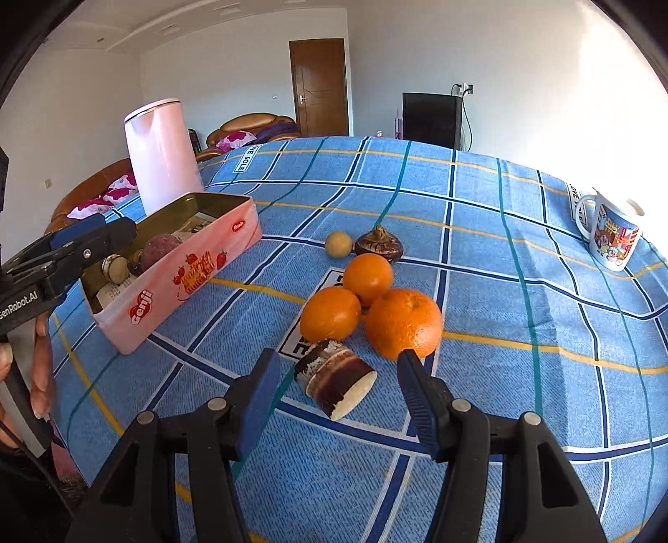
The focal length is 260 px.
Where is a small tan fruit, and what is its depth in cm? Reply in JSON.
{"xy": [337, 244], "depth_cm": 22.5}
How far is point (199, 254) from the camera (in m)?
0.207
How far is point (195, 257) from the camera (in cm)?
20.4
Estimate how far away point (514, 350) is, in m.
0.141
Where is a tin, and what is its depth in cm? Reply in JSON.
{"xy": [180, 275], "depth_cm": 19.4}
